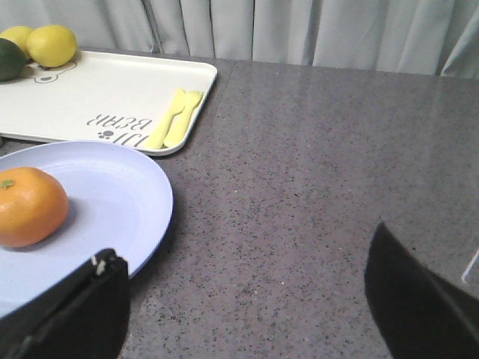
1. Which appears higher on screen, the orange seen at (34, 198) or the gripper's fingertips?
The orange seen at (34, 198).
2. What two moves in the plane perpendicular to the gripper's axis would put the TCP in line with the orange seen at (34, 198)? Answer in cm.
Left: 18.0 centimeters / down: 6.5 centimeters.
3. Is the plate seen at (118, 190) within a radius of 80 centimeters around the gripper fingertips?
Yes.
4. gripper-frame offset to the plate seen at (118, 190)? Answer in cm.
Left: 13.4 centimeters / down: 9.0 centimeters / forward: 27.0 centimeters.
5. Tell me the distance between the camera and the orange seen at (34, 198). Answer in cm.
32.2 centimeters.
